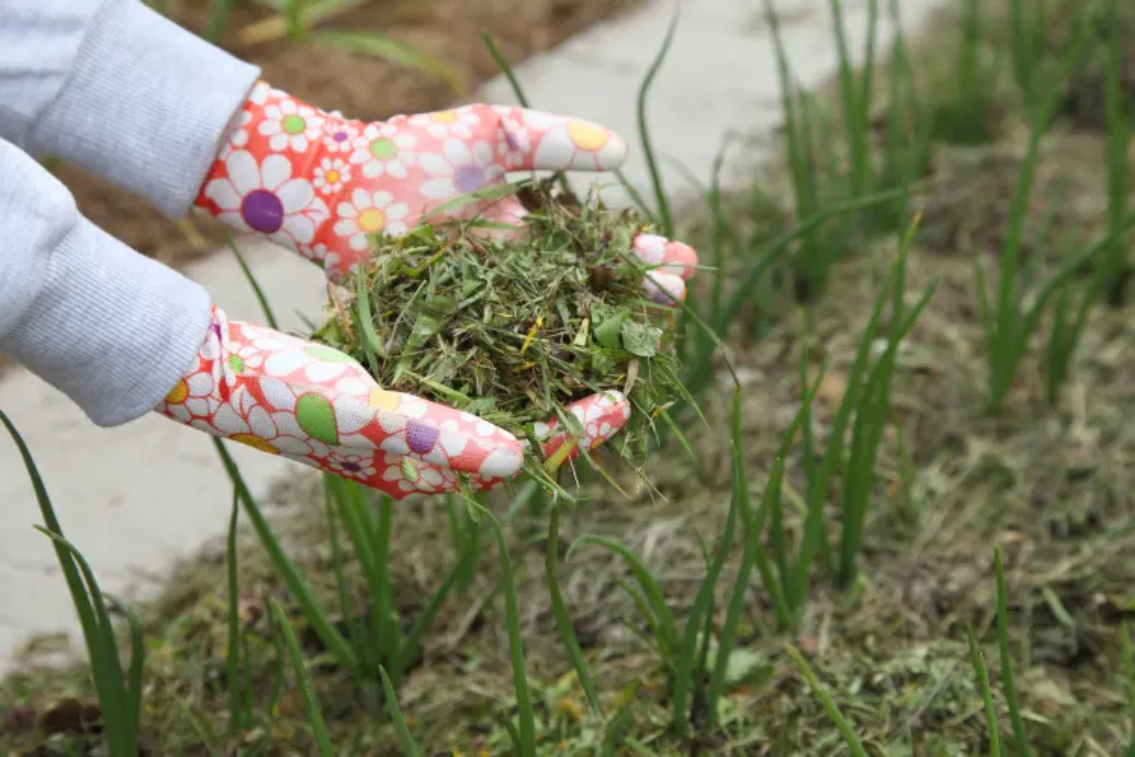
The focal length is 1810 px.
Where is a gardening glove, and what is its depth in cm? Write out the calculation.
Pixel: (404, 186)
Endpoints: (227, 146), (695, 264)
Apparent size = sqrt((695 - 227)^2 + (264 - 146)^2) = 483 px
Real size ≈ 20.0 cm
Depth = focal length * real size / apparent size = 1810 * 20.0 / 483 = 74.9 cm
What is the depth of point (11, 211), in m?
0.640
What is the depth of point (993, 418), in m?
0.925
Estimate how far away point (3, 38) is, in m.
0.703
